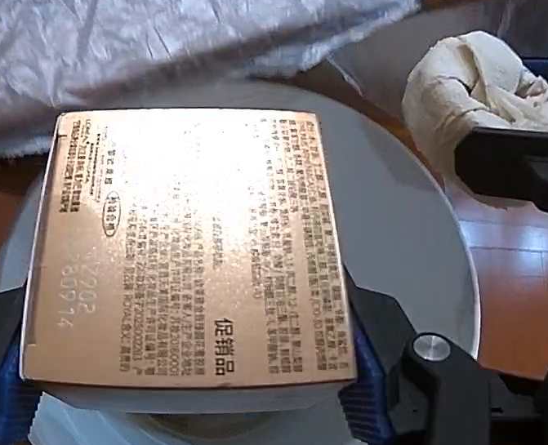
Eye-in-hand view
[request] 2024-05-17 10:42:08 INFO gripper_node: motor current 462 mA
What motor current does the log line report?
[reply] 462 mA
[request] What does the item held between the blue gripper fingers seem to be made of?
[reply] It seems to be made of printed cardboard with a shiny finish.
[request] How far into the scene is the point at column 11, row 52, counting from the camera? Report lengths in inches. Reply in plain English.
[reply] Depth: 4 inches.
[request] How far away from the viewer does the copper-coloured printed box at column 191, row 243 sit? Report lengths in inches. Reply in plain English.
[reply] That's 3 inches.
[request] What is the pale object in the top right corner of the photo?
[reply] It looks like a crumpled, cream-coloured bundle of cloth or similar material.
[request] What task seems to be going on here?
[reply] Gripping and moving a small box
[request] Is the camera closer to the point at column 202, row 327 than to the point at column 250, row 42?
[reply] Yes
